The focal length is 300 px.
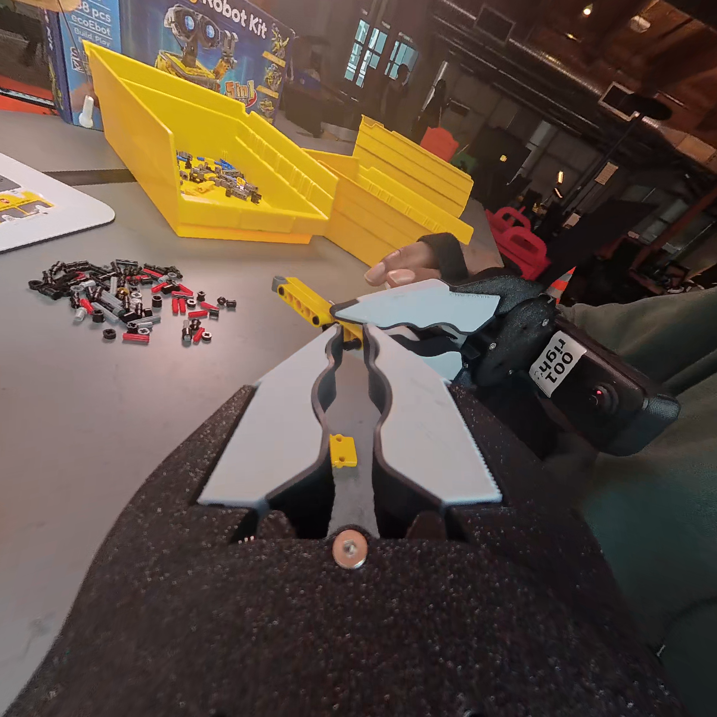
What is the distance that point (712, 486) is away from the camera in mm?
179

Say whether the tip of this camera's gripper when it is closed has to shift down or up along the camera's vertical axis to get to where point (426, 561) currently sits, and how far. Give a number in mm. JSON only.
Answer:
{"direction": "down", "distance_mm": 49}

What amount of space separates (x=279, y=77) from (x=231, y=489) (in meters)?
0.735

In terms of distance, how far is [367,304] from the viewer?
156 millimetres

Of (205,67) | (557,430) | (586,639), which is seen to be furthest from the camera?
(205,67)

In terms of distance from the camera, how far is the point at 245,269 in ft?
1.156

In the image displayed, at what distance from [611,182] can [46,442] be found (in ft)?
21.999

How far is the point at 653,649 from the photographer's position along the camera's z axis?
0.550ft

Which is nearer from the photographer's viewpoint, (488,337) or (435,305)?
(435,305)

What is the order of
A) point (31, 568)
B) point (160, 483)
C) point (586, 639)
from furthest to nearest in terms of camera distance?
point (31, 568), point (160, 483), point (586, 639)

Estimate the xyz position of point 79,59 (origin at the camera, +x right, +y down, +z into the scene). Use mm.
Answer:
(-359, -386, 388)

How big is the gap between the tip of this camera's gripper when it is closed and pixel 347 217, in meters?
0.390

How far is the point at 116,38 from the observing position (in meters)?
0.395

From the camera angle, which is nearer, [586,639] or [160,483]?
[586,639]

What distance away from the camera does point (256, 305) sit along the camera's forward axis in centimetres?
31.5

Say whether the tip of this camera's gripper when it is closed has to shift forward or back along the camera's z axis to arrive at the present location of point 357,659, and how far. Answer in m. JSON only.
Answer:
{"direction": "back", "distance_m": 0.112}

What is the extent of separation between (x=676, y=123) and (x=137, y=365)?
6.977 metres

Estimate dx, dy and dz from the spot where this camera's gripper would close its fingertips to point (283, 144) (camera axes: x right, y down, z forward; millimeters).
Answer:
(-116, -319, 316)

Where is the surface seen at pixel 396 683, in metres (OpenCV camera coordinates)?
(0.005, 0.042, 0.039)

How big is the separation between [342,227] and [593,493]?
0.461 meters

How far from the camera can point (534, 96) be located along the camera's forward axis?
4.529m

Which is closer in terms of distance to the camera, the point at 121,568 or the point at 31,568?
the point at 121,568

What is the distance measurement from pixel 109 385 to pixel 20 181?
10.52 inches

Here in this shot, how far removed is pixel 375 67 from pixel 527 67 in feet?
7.533

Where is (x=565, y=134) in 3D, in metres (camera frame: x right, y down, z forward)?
(3.325, -3.594, 4.830)

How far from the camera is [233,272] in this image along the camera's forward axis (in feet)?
1.113

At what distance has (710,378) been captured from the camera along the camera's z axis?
8.73 inches
